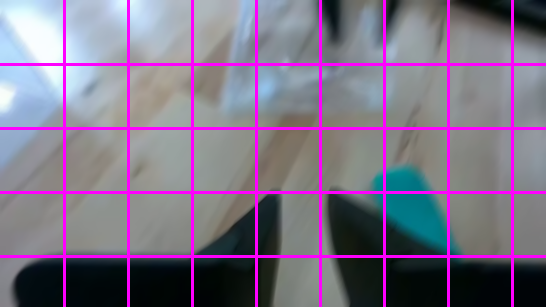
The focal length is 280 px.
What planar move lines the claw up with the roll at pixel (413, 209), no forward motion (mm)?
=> 95 mm right and 54 mm down.
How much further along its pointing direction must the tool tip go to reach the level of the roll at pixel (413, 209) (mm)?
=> About 86 mm, forward only.
